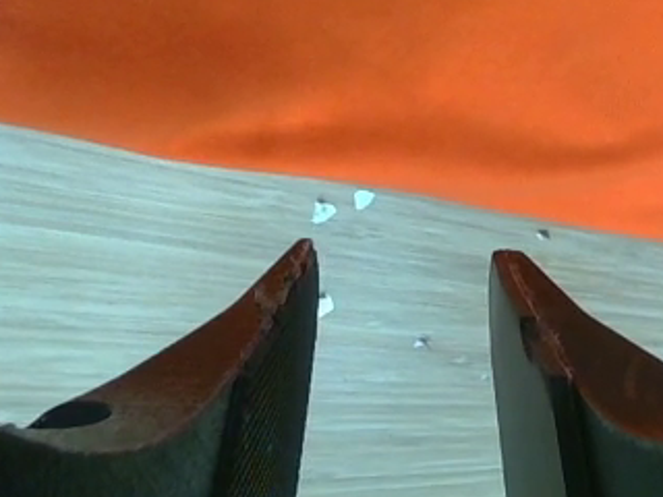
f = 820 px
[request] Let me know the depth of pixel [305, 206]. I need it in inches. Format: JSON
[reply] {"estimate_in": 7.9}
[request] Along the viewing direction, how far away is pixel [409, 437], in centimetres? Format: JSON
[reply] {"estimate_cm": 31.7}
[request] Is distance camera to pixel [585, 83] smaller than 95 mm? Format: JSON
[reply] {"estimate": false}
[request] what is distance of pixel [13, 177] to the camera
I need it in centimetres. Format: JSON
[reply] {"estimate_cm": 17.1}
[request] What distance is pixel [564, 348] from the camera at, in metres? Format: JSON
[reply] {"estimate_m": 0.094}
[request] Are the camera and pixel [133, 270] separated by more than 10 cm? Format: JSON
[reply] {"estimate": true}
